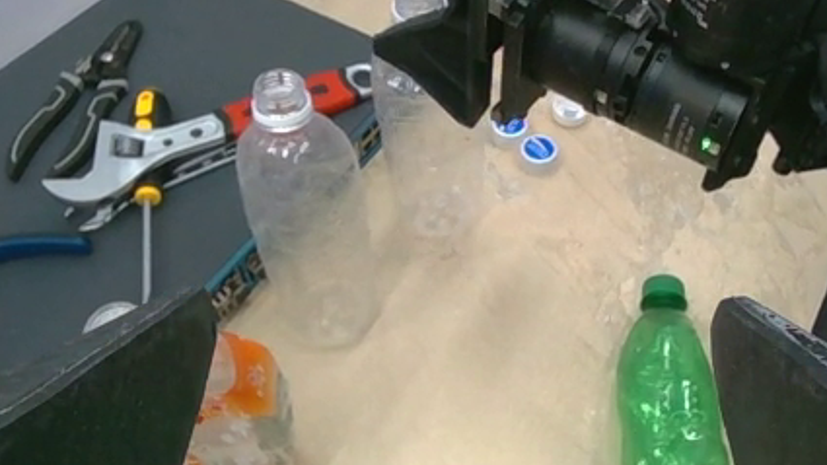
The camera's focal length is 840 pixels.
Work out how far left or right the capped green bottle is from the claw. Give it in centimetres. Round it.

Around 11 centimetres to the right.

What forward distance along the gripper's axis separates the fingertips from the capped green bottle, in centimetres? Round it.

I'd say 15 centimetres.

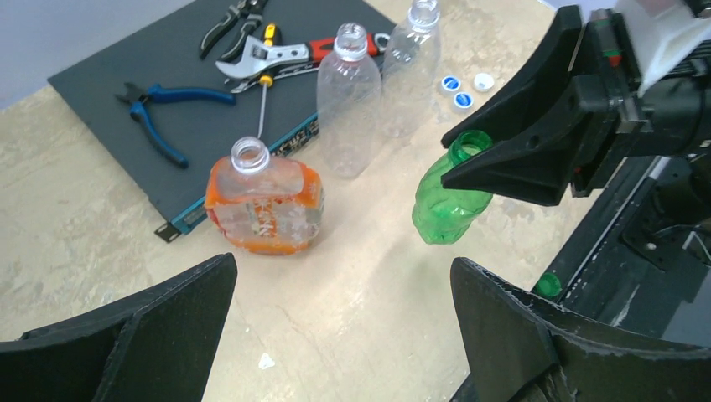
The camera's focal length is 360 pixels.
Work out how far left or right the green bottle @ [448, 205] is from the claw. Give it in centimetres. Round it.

Around 8 centimetres to the right.

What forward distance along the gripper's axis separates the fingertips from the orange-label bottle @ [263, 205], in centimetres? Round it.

I'd say 15 centimetres.

